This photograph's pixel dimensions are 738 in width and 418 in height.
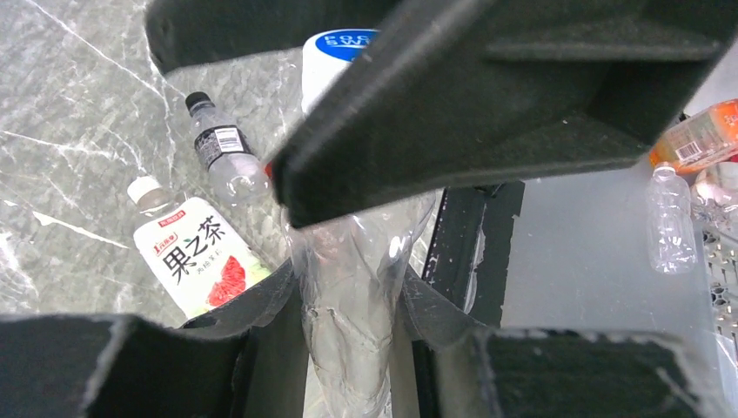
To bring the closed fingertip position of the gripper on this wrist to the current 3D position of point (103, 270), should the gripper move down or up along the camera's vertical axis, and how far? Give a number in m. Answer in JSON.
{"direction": "down", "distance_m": 0.044}

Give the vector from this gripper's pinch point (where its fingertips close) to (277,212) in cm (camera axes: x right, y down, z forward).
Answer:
(-10.7, -1.5, 31.9)

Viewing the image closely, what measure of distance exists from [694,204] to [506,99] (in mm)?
823

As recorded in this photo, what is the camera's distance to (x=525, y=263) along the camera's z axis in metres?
0.543

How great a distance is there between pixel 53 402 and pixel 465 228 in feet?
1.751

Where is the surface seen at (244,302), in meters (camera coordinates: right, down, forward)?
(-0.029, 0.022, 0.088)

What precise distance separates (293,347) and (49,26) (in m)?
0.611

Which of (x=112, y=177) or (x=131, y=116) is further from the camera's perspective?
(x=131, y=116)

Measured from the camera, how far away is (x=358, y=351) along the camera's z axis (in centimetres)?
11.2

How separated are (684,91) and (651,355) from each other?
67mm

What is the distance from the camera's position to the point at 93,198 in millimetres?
414

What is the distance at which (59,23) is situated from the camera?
0.485 meters

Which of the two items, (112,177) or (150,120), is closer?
(112,177)

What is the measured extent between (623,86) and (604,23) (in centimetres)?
2.2

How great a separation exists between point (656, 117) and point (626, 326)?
0.608m

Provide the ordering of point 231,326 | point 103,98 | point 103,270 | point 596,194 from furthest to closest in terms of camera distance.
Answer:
point 596,194 → point 103,98 → point 103,270 → point 231,326

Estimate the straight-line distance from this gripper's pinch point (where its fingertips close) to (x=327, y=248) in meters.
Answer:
0.048

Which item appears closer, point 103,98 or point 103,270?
point 103,270

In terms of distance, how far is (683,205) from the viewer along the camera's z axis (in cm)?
62.3

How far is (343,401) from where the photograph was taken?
12.4 cm

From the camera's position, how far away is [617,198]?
25.84 inches

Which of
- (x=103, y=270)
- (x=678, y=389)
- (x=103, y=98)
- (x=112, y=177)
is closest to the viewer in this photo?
(x=678, y=389)

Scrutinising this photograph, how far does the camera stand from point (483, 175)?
0.067 m

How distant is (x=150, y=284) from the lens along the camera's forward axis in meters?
0.397

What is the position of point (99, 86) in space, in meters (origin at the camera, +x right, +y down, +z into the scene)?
(-0.338, -0.157, 0.467)

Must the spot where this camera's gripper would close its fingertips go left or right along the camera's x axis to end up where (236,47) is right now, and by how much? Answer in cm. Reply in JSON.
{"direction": "left", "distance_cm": 2.8}

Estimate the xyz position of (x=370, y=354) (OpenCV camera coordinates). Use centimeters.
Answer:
(0.1, 4.3, 11.3)
